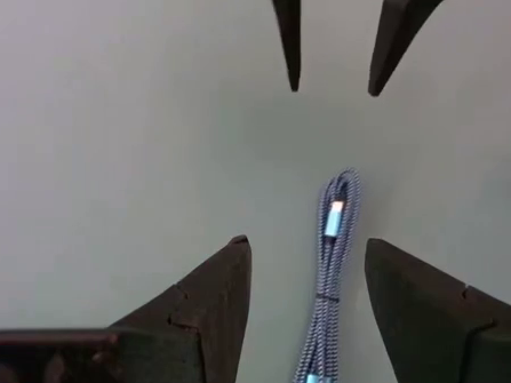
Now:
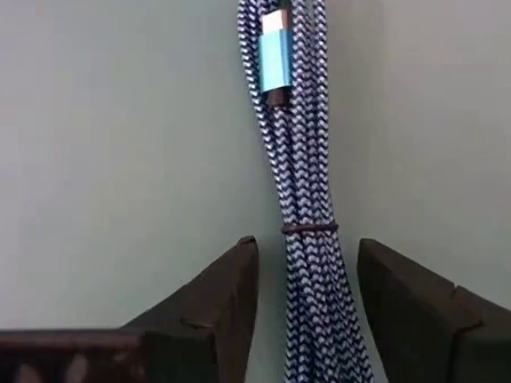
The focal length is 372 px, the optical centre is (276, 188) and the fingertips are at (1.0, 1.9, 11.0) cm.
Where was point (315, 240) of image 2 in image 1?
[329, 304]
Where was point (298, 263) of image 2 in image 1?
[319, 315]
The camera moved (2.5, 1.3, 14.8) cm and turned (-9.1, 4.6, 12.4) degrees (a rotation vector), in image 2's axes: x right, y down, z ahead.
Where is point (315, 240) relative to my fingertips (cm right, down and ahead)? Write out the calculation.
In image 1: (329, 304)
Lens distortion: small
With the camera's turn undone = (329, 304) rotated by (9.1, -4.6, -12.4) degrees = (314, 231)
Parallax in y = 231 - 240 = -9 px, too small to triangulate
Depth ≈ 9.8 cm
Right of the camera = (x - centre x) · depth / focal length = (315 - 276) · 9.8 / 372 = 1.0 cm
Down from the camera = (y - centre y) · depth / focal length = (240 - 188) · 9.8 / 372 = 1.4 cm
From the fingertips = (right, down, depth) - fingertips = (1.0, 1.4, 9.8) - (1.0, 1.9, 11.0) = (0.0, -0.5, -1.2) cm
Between the fingers? yes
